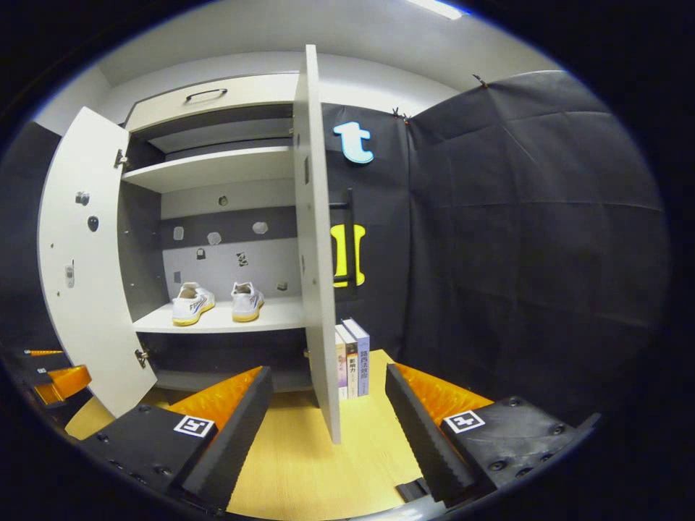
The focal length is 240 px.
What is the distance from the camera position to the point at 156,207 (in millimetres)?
564

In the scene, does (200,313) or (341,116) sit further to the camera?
(341,116)

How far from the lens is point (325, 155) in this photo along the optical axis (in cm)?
92.3

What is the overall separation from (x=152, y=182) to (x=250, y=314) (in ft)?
1.797

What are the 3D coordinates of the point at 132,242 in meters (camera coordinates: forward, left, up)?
(0.425, 0.589, 0.066)

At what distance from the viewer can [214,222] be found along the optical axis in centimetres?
66.9

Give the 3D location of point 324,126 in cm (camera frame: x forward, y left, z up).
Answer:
(91.4, 8.9, 71.5)

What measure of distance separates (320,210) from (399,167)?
0.989 metres

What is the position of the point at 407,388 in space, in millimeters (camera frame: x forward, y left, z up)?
(105, -35, -78)

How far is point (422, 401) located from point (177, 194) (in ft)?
2.933

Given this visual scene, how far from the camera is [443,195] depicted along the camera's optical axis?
0.905 meters

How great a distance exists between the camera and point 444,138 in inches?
33.07

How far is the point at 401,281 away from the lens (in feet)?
3.584

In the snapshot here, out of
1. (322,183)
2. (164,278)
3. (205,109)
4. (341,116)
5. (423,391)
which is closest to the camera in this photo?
(423,391)

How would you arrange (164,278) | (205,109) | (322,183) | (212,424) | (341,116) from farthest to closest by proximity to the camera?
(341,116) → (164,278) → (205,109) → (322,183) → (212,424)

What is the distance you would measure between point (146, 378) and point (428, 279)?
1.162 meters

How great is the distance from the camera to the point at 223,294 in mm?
694

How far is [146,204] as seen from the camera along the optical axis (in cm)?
50.1

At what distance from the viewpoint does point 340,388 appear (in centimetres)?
55.2

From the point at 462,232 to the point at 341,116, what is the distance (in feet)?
2.761

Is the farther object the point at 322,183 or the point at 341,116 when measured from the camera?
the point at 341,116

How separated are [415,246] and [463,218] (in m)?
0.303

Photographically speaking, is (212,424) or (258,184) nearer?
(212,424)
